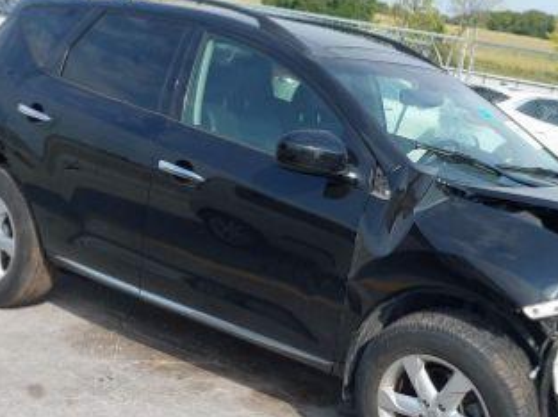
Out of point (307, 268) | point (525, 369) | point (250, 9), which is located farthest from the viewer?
point (250, 9)

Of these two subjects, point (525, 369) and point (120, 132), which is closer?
point (525, 369)

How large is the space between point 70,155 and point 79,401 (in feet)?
4.35

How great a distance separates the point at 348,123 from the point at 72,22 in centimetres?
203

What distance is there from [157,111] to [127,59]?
441 millimetres

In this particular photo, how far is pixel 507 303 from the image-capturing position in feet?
11.9

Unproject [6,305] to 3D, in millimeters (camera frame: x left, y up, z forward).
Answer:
(1535, -557, 5714)

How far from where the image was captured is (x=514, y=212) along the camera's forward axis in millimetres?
3857

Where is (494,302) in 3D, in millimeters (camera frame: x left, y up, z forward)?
(-827, -358, 3671)

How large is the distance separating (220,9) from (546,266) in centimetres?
246

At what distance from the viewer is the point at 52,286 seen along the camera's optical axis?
587 cm

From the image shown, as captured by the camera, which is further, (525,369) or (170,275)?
(170,275)

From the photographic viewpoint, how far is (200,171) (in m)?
4.62

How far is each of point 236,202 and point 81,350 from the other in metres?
1.40

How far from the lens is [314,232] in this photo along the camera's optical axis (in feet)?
13.9

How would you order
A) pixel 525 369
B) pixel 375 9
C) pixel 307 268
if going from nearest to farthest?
pixel 525 369 → pixel 307 268 → pixel 375 9

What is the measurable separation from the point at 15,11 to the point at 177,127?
1751mm

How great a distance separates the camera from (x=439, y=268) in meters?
3.82

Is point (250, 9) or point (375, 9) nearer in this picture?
point (250, 9)

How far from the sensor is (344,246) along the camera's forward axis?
4.15 m

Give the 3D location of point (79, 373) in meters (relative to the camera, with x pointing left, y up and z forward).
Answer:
(0.99, -0.82, 4.94)

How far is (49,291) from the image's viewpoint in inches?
229

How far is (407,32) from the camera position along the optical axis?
15213 millimetres
